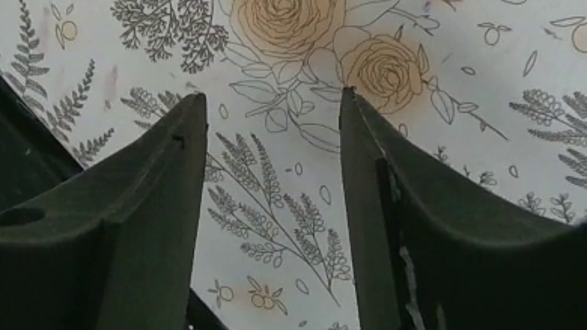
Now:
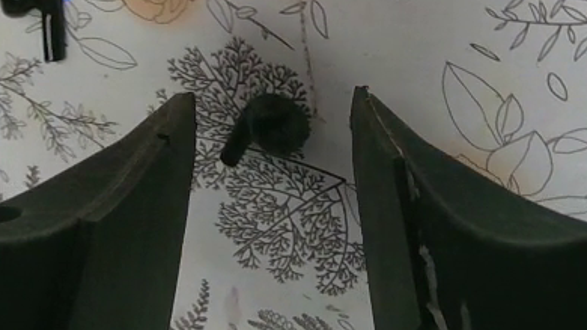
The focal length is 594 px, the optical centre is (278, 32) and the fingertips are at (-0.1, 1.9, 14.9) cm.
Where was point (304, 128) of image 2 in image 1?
out of view
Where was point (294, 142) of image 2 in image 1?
out of view
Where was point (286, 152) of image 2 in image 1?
out of view
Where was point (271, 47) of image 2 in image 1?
out of view
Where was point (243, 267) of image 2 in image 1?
[125, 48]
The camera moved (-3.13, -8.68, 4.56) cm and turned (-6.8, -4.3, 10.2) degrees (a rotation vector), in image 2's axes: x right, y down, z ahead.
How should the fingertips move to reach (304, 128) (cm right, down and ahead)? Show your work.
In image 1: out of view, so can't triangulate
Estimated depth: about 16.3 cm
Right of the camera = (x - centre x) * depth / focal length = (304 - 278) * 16.3 / 594 = 0.7 cm
Down from the camera = (y - centre y) * depth / focal length = (128 - 32) * 16.3 / 594 = 2.6 cm
From the fingertips = (right, down, depth) - fingertips = (0.7, 2.6, 16.3) - (-0.1, 1.9, 14.9) = (0.8, 0.7, 1.4) cm
Between the fingers? maybe
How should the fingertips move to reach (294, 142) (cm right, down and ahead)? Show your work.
In image 1: out of view, so can't triangulate
Estimated depth: about 16.2 cm
Right of the camera = (x - centre x) * depth / focal length = (294 - 278) * 16.2 / 594 = 0.4 cm
Down from the camera = (y - centre y) * depth / focal length = (142 - 32) * 16.2 / 594 = 3.0 cm
From the fingertips = (right, down, depth) - fingertips = (0.4, 3.0, 16.2) - (-0.1, 1.9, 14.9) = (0.5, 1.1, 1.3) cm
Between the fingers? maybe
